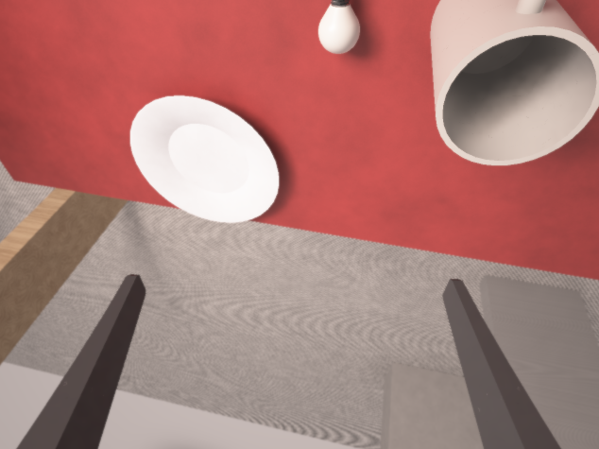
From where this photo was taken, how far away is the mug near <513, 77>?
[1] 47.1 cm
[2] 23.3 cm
[2] 23.3 cm
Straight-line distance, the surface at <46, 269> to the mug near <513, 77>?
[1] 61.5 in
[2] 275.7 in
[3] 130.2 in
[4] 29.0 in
[1] 61.5 in
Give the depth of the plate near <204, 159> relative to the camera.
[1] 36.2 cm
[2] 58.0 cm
[1] 36.2 cm
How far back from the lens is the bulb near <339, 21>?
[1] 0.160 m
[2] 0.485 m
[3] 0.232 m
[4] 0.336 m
[3] 0.232 m
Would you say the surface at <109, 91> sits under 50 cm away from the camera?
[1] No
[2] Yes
[2] Yes
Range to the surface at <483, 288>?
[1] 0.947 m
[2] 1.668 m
[2] 1.668 m
